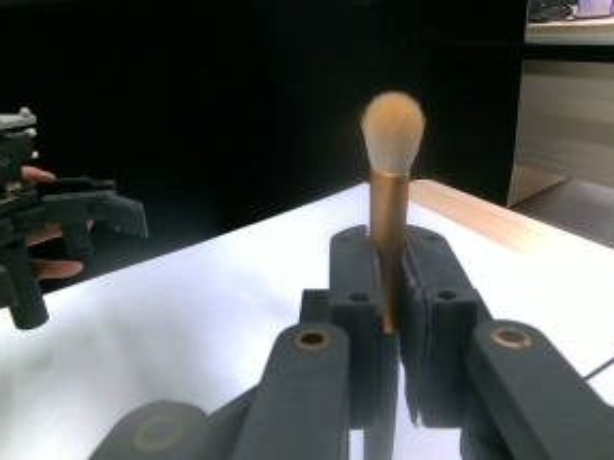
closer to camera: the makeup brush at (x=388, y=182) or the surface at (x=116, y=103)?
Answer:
The makeup brush at (x=388, y=182).
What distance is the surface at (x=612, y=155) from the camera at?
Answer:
139.8 cm.
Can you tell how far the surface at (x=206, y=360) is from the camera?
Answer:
38.9 cm.
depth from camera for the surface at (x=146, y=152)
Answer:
126.7 cm.
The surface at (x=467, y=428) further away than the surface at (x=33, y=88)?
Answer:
No.
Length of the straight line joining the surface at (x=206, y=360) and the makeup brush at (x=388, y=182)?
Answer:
33.6 cm.
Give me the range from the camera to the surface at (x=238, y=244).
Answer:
56.9 cm.
